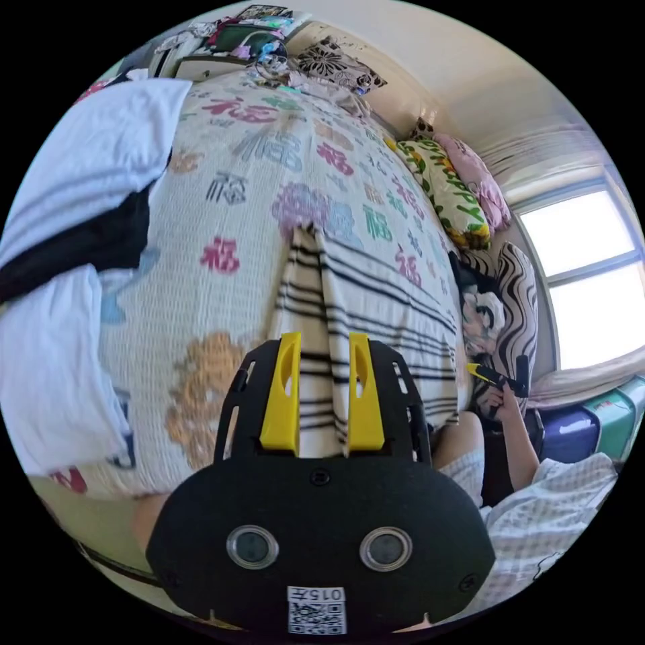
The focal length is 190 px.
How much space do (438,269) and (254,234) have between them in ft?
2.178

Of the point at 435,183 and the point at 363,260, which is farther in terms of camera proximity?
the point at 435,183

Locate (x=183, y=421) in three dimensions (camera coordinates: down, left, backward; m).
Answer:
(0.094, 0.144, -0.147)

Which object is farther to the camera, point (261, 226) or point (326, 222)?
point (326, 222)

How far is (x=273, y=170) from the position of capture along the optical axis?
0.262m

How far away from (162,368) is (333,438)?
235mm

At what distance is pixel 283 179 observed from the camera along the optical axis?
0.893 ft

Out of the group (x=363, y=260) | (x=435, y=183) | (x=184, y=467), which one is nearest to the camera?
(x=184, y=467)

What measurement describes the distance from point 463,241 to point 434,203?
333mm

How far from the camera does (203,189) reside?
7.52 inches

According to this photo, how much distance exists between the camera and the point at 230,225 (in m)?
0.212

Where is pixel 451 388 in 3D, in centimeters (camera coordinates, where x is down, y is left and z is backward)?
(16.9, -36.4, -45.8)

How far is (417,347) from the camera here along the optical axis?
0.395m

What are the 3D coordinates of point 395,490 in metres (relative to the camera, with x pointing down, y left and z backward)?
(0.047, -0.021, -0.041)

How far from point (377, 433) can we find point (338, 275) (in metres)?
0.247

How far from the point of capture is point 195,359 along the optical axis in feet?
0.553

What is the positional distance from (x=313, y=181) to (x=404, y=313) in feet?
1.116

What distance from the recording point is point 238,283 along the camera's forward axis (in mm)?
212

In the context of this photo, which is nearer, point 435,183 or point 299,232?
point 299,232

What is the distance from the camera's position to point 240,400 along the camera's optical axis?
0.074 m

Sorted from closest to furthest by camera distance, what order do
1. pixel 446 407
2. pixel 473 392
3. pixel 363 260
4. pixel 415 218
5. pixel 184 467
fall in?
pixel 184 467 → pixel 363 260 → pixel 446 407 → pixel 415 218 → pixel 473 392

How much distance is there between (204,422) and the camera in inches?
6.30

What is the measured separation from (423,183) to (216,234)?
4.367 ft
